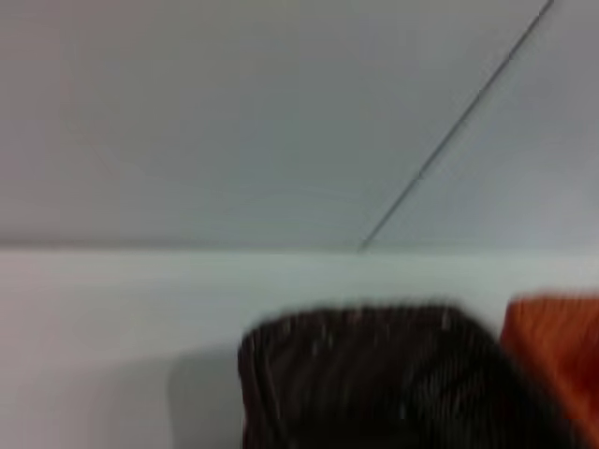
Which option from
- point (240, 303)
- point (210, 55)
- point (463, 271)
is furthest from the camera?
point (463, 271)

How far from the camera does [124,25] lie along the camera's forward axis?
32.1cm

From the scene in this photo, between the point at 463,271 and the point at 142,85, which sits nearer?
the point at 142,85

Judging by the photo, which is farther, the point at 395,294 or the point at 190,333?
the point at 395,294

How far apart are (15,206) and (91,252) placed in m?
0.071

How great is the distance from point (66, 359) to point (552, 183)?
0.533 metres

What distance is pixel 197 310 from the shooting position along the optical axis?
1.451 feet

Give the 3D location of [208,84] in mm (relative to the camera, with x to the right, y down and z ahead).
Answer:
(-55, -92, 367)

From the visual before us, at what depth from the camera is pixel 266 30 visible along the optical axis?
0.351 meters

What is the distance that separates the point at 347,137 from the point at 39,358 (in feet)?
0.876

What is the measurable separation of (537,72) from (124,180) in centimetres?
34.0

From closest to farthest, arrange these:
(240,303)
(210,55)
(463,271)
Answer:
(210,55)
(240,303)
(463,271)

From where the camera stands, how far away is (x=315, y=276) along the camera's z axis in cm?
53.7

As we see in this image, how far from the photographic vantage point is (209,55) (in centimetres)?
35.1

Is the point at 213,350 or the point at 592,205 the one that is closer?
the point at 213,350

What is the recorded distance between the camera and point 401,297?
1.890 ft

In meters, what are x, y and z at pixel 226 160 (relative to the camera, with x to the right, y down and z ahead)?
(-0.049, -0.050, 0.423)

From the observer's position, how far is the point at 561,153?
0.600 metres

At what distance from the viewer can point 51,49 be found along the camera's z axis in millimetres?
316

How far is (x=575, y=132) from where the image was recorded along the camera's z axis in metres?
0.577

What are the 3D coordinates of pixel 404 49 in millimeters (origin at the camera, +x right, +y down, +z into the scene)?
(77, -124, 398)

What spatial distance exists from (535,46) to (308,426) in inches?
13.10

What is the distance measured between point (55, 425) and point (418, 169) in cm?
35.0
